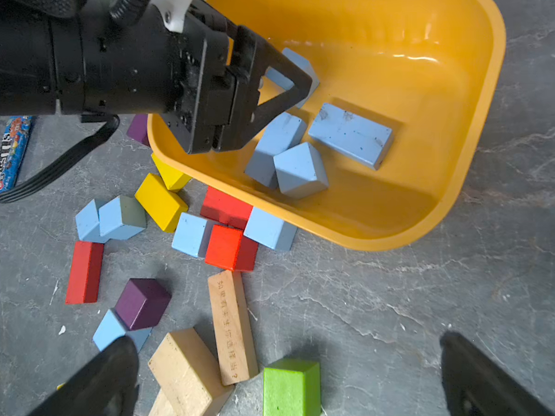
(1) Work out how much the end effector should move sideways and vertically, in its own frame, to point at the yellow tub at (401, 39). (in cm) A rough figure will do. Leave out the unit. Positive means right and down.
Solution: +9, -6
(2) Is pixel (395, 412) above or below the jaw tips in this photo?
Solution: Below.
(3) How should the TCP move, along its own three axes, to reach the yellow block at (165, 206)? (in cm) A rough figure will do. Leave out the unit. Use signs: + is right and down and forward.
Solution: -12, +8, +19
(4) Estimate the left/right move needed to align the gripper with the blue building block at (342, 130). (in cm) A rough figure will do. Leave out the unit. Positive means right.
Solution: +4
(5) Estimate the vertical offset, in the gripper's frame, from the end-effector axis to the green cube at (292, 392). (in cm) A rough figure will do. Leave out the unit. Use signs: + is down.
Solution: +12
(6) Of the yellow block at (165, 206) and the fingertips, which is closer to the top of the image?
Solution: The yellow block at (165, 206).
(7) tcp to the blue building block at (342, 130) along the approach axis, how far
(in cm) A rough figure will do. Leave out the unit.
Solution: 17
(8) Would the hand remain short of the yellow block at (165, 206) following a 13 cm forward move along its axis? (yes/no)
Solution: Yes.
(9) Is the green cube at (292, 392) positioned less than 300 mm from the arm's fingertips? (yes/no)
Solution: Yes.
